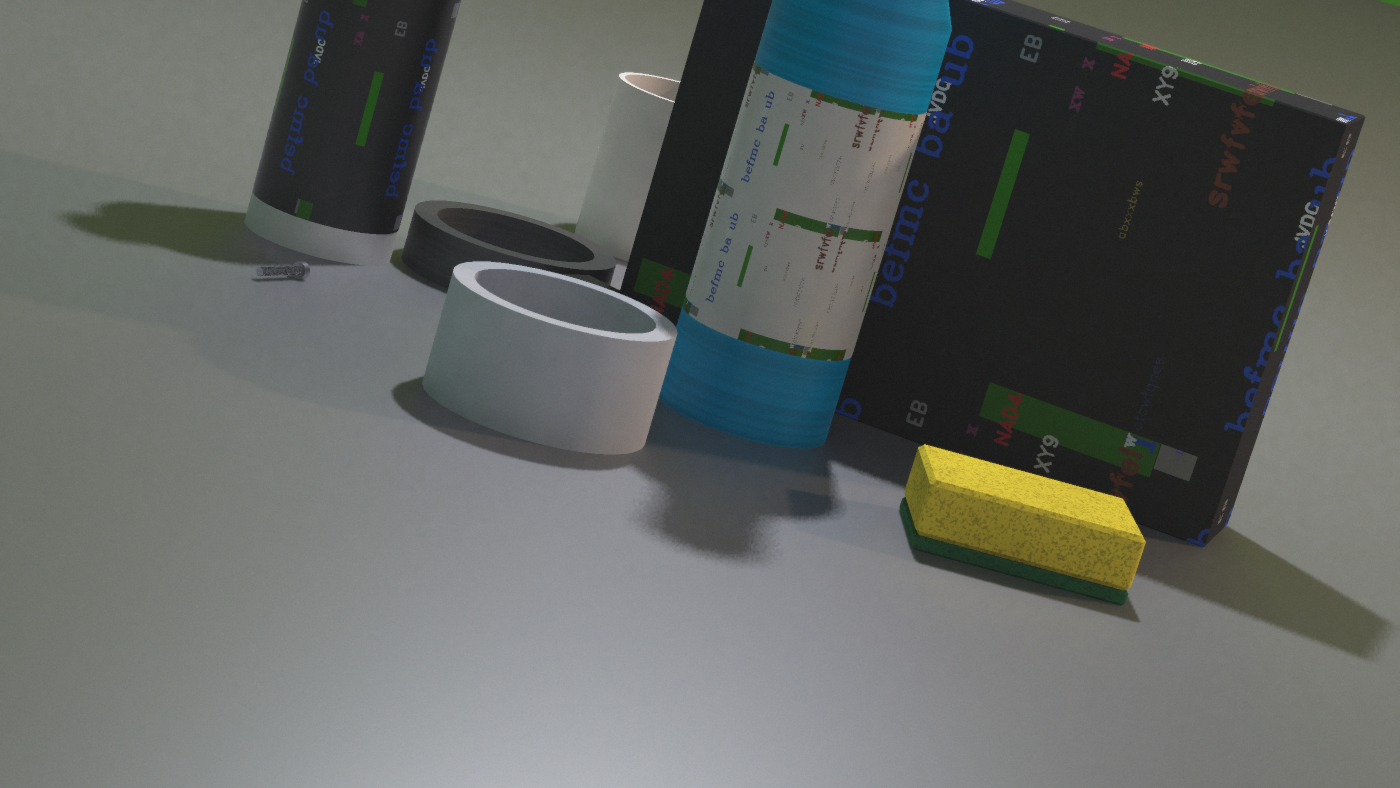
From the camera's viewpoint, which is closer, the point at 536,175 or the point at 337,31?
the point at 337,31

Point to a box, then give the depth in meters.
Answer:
[1057, 252], 1.491 meters

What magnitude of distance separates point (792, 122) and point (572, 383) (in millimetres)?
160

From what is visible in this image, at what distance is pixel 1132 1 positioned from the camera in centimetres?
394.6

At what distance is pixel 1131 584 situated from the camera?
1.355 metres

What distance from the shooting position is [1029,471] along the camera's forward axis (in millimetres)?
1509

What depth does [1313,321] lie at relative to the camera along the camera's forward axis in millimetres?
2149

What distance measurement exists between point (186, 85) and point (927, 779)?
0.878m

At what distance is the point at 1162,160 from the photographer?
4.826 ft

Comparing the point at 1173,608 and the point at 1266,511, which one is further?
the point at 1266,511

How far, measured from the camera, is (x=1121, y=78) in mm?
1472

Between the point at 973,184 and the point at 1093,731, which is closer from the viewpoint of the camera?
the point at 1093,731

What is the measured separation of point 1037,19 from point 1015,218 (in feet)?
0.287

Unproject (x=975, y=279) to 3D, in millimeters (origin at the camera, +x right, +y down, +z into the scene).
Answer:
(121, -50, 1505)

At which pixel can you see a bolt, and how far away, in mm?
(293, 270), 1482 mm

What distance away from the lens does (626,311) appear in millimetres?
1404

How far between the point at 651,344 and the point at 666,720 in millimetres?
306

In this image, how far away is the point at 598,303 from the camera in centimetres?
141.1

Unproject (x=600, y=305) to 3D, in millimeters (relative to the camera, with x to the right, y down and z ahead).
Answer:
(-41, -37, 1411)
